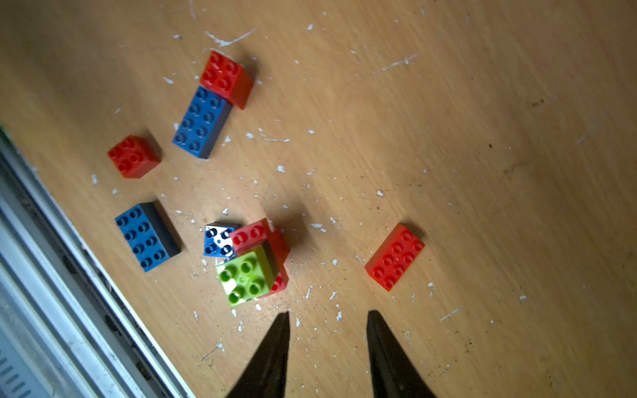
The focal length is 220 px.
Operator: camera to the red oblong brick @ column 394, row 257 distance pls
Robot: About 241 millimeters
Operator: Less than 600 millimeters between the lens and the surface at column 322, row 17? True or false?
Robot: True
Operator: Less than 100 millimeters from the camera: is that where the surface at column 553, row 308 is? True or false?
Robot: False
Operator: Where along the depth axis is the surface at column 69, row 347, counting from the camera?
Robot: About 261 millimeters
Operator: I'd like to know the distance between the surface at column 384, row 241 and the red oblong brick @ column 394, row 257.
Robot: About 20 millimeters
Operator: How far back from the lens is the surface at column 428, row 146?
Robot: About 252 millimeters
